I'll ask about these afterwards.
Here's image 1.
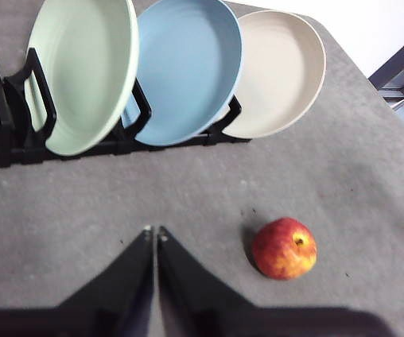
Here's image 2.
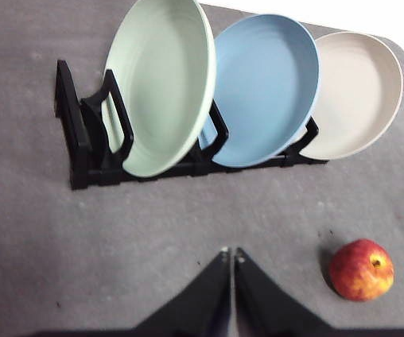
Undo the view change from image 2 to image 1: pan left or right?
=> left
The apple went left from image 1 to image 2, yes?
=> no
